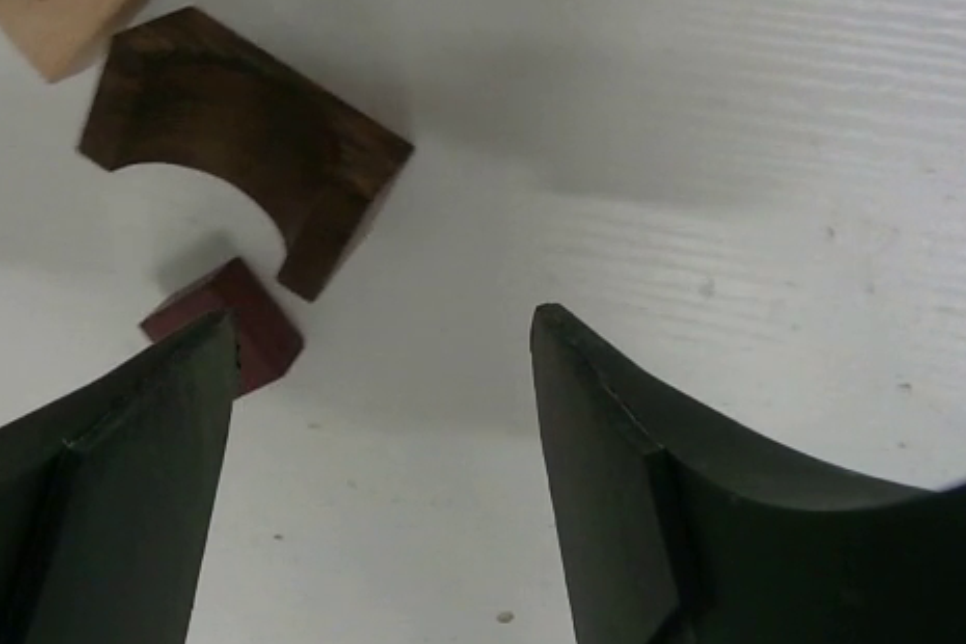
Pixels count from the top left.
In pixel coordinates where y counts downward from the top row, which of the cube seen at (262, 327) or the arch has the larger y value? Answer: The cube
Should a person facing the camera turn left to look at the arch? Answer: No
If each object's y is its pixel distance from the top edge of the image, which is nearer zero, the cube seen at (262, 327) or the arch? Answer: The arch
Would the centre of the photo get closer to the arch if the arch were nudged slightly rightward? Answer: Yes
